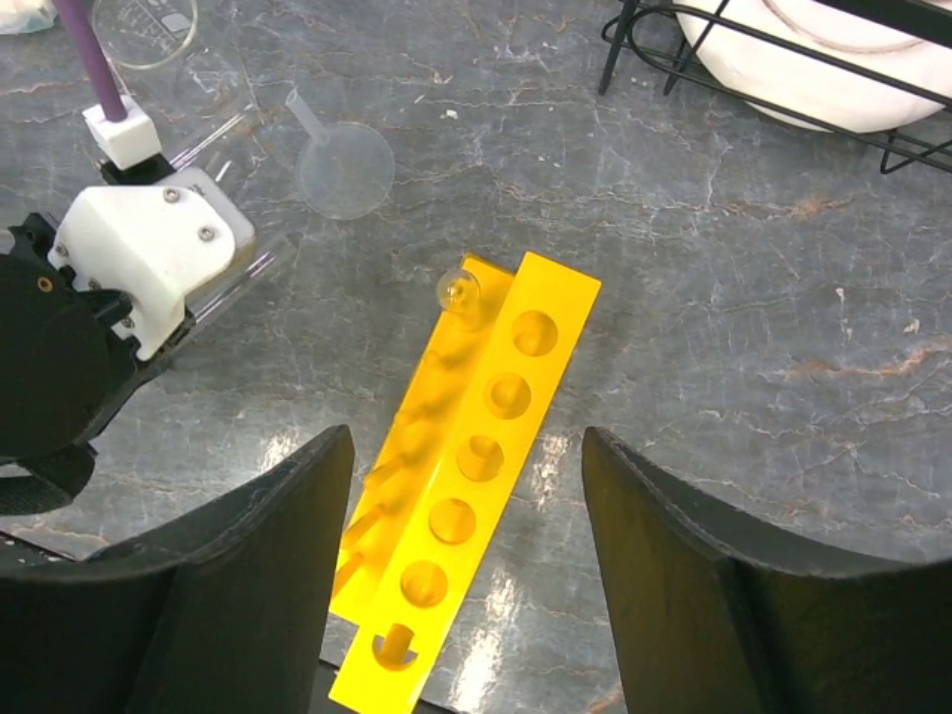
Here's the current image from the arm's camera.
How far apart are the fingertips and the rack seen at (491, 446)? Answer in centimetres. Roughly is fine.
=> 13
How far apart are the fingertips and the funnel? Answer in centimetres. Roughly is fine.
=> 28
